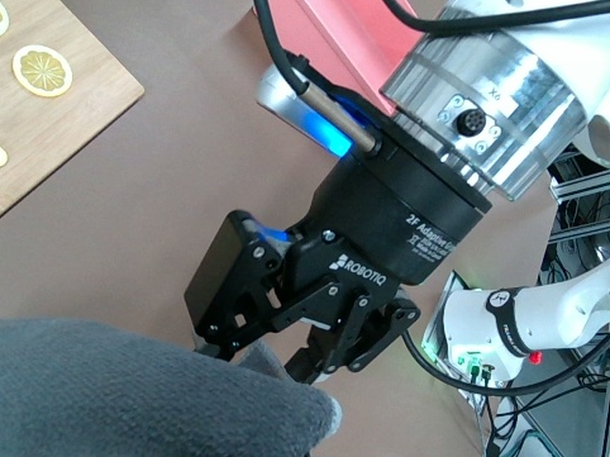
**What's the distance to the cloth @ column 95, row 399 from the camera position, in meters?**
0.145 m

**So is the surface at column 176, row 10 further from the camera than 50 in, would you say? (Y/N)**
N

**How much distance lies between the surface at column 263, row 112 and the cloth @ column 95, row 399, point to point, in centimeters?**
68.6 cm

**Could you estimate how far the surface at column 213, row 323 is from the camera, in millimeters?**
302 mm

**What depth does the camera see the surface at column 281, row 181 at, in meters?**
0.777 m

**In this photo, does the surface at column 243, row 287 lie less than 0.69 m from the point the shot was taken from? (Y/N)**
Y

